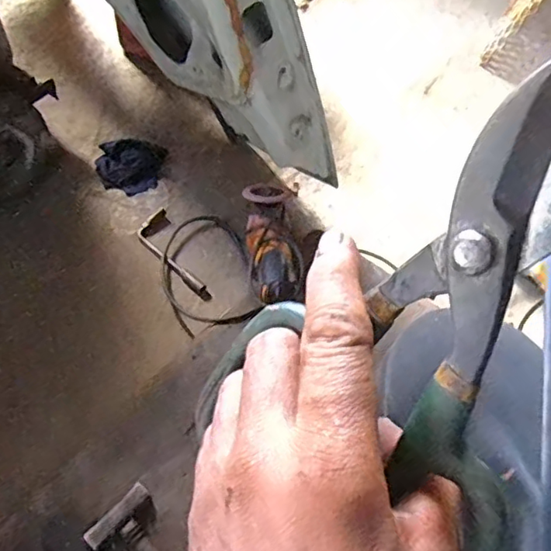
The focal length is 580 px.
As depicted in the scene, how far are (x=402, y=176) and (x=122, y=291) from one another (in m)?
0.600

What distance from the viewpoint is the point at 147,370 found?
2.726 ft

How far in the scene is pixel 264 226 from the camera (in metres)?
0.869

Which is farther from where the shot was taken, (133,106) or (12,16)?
(12,16)

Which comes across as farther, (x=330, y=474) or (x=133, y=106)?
(x=133, y=106)

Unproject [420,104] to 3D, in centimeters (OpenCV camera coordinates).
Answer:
(32.7, -38.7, 130.1)

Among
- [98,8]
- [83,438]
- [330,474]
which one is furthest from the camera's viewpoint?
[98,8]

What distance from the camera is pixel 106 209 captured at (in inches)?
40.49

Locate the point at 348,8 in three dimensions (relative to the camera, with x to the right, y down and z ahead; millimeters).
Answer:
(193, -710, 1528)

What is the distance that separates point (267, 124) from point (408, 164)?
41.5cm

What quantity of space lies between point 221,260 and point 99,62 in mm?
650

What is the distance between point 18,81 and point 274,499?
1012mm

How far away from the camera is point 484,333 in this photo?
0.551ft

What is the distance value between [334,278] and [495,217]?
5.5cm

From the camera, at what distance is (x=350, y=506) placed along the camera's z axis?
153mm

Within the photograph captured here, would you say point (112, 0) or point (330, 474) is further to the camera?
point (112, 0)

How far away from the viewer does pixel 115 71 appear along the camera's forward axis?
50.74 inches

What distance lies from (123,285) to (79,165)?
28.0cm

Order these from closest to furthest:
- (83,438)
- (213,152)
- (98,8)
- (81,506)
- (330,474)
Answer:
(330,474) < (81,506) < (83,438) < (213,152) < (98,8)

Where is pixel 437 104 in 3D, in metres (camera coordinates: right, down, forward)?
(0.367, -0.388, 1.304)

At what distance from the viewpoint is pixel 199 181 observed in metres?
1.080

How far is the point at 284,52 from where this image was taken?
2.644 ft

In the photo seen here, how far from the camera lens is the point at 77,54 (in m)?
1.326
